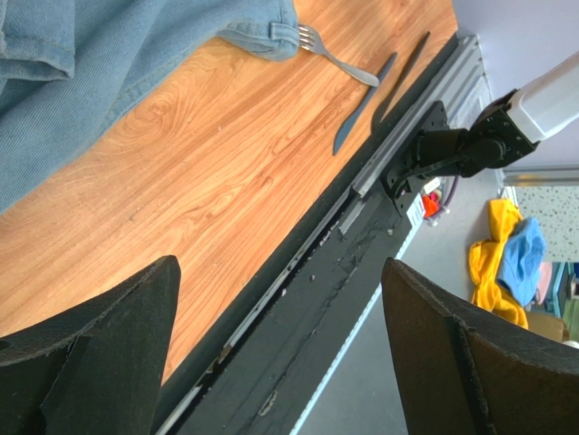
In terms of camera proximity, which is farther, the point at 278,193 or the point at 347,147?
the point at 347,147

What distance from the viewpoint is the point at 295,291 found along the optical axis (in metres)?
0.437

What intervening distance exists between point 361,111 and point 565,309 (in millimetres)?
4228

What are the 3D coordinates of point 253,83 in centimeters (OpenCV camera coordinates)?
(-3.2, -11.9, 38.6)

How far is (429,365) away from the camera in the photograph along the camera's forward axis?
0.331ft

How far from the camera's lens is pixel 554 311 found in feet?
12.023

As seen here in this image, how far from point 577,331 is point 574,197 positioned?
212.0cm

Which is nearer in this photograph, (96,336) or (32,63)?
(96,336)

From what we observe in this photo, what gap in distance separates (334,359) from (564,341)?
3345 millimetres

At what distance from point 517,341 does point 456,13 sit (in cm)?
80.2

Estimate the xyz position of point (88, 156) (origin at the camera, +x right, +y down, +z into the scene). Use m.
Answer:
(-0.132, -0.040, 0.281)

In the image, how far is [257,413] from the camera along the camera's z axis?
1.306 feet

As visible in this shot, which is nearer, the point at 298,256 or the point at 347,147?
the point at 298,256

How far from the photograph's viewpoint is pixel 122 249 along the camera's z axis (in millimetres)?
301

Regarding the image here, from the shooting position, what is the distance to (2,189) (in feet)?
0.733

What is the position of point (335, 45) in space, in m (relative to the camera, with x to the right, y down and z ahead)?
(0.050, -0.188, 0.472)

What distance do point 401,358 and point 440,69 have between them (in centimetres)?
65.6

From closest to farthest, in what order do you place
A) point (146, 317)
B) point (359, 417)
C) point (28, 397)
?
point (28, 397)
point (146, 317)
point (359, 417)

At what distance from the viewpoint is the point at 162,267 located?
0.429 ft

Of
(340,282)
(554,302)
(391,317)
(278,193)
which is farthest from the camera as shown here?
(554,302)

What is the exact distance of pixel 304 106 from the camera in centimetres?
43.8

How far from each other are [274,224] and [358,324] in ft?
0.598

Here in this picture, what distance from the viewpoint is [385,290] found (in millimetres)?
142
